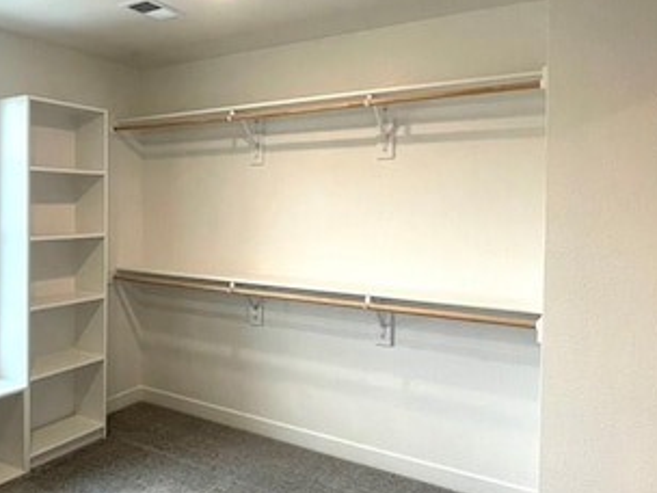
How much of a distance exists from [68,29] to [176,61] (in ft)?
3.06

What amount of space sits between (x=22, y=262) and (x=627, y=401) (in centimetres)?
284

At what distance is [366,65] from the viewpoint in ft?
10.9

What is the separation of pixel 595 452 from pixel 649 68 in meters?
1.46

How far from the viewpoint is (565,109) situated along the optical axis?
246 centimetres

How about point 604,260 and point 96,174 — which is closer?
point 604,260

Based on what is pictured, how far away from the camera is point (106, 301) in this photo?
356cm

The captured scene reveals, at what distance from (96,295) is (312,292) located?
135cm

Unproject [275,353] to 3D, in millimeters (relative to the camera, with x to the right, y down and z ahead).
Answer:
(-375, 668, 3689)

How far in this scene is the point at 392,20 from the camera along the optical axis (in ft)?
10.4

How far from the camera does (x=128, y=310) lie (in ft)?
13.3

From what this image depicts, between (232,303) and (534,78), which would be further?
(232,303)

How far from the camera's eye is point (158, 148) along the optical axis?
13.0 ft

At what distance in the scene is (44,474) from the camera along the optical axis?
9.70 feet

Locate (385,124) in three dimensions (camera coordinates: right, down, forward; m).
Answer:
(0.28, -0.69, 3.27)

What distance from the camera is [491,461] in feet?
10.4

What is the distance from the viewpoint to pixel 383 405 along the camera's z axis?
11.2 feet

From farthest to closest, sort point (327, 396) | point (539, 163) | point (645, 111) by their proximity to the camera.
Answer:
point (327, 396), point (539, 163), point (645, 111)

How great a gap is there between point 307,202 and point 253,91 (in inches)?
31.9

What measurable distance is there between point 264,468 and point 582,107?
2386 mm

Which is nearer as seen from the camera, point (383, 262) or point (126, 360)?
point (383, 262)

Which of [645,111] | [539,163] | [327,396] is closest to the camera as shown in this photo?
[645,111]

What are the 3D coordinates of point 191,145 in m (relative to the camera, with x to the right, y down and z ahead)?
(-0.98, -0.71, 3.86)
